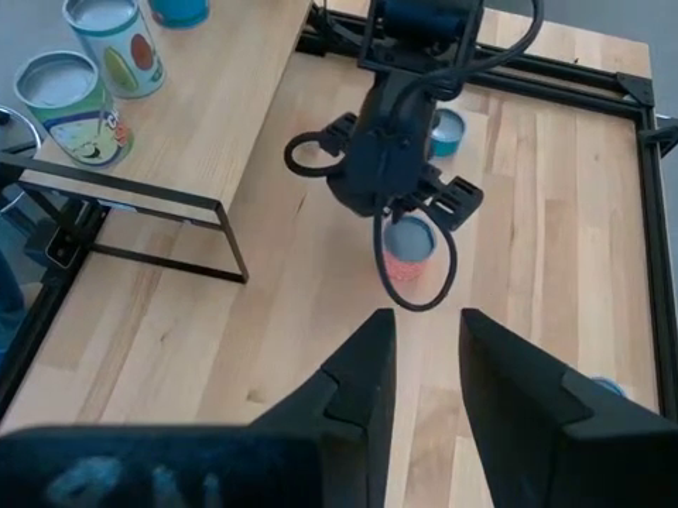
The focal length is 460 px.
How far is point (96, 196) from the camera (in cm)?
40.9
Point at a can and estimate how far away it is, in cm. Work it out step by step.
Pixel: (58, 86)
Edges: (49, 131), (104, 85)
Apparent span = sqrt((104 - 49)^2 + (131 - 85)^2) = 72 px
Physical span ≈ 6.0 cm
Distance from the camera = focal length * physical span / apparent span = 460 * 6.0 / 72 = 38.3 cm
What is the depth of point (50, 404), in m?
0.479
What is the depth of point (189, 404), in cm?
49.4
